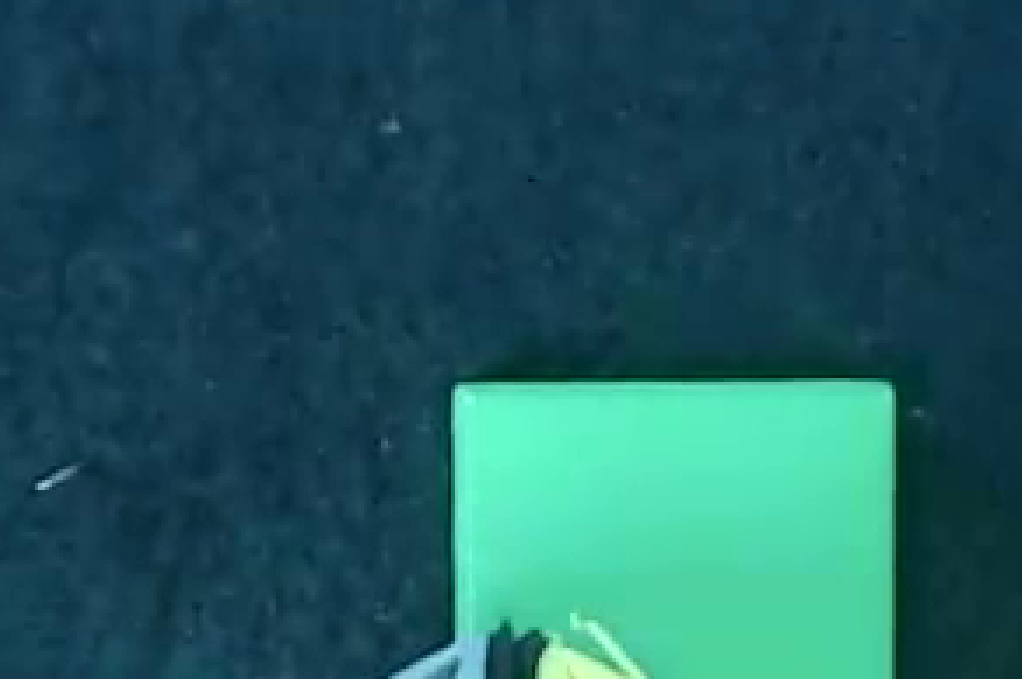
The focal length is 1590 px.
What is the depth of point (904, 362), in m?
0.13
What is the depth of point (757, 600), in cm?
12.5
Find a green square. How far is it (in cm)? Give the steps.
Location: (708, 516)
Opposite edges: (456, 598), (890, 598)
Span in the image = 890 - 456 = 434 px
Real span ≈ 3.4 cm
Depth = focal length * real span / span in the image = 1590 * 3.4 / 434 = 12.5 cm
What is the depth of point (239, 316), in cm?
13.0
